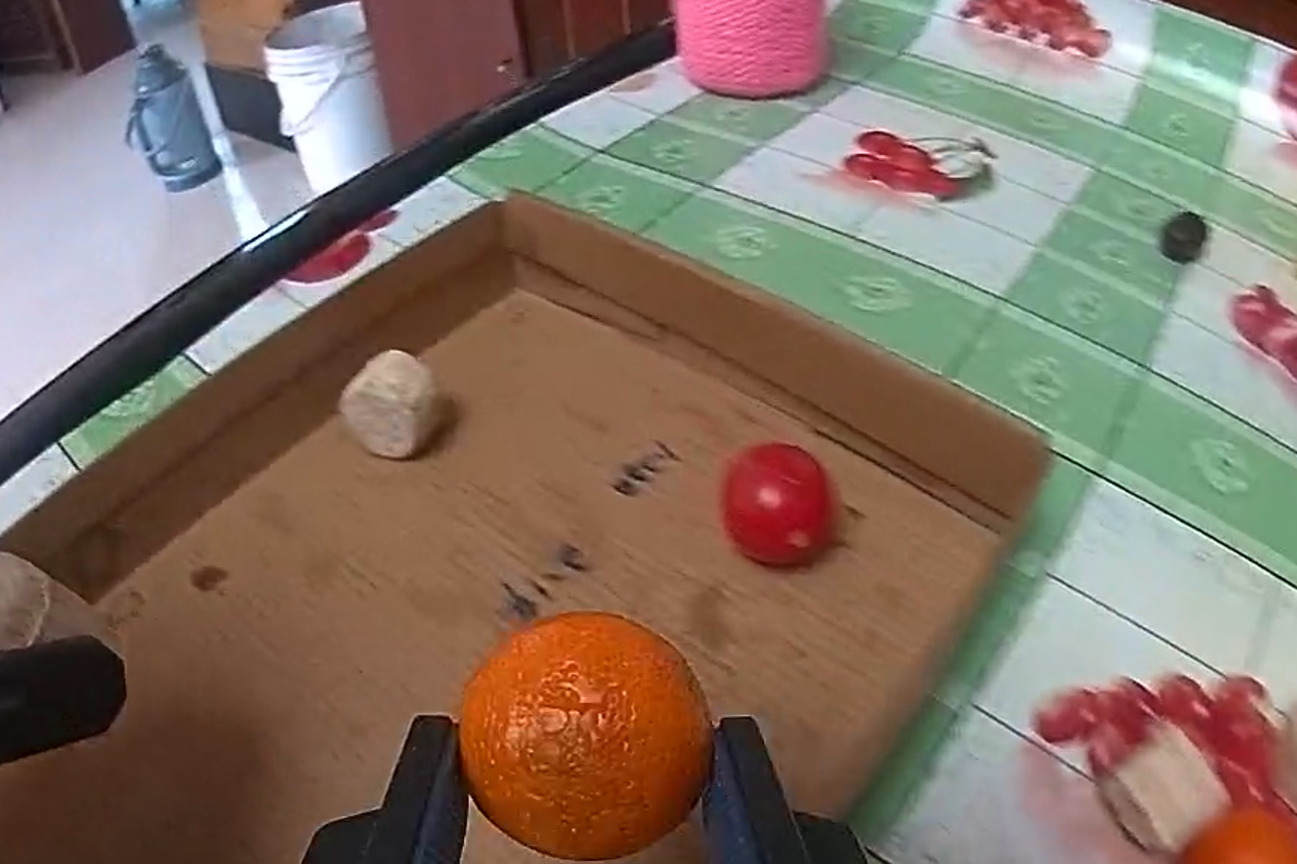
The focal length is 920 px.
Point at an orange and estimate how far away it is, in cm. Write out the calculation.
Pixel: (584, 731)
Endpoints: (460, 735), (709, 735)
Apparent size = 709 - 460 = 249 px
Actual size ≈ 3.1 cm
Distance = focal length · actual size / apparent size = 920 · 3.1 / 249 = 11.5 cm
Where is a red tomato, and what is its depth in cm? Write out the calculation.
Pixel: (775, 488)
Endpoints: (778, 442), (778, 566)
Apparent size = 566 - 442 = 124 px
Actual size ≈ 3.0 cm
Distance = focal length · actual size / apparent size = 920 · 3.0 / 124 = 22.3 cm
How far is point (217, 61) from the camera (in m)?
2.095
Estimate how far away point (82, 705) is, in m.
0.145
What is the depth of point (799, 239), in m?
0.333
